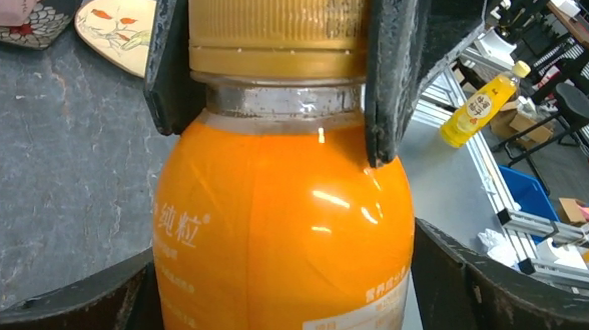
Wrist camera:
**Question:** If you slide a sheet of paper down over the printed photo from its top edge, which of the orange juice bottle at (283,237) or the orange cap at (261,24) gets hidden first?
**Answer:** The orange cap

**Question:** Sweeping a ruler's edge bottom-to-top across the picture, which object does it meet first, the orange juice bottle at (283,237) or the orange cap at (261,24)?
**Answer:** The orange juice bottle

